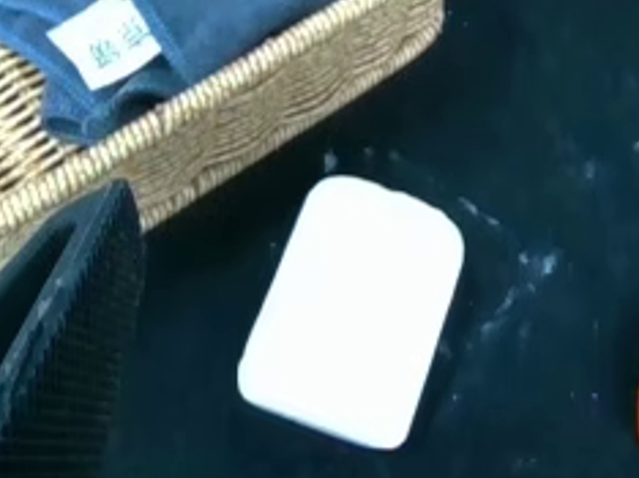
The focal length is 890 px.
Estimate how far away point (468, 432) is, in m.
0.307
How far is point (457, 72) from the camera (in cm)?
35.9
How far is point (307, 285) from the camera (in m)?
0.296
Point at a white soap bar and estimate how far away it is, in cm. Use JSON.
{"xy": [348, 326], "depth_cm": 29.3}
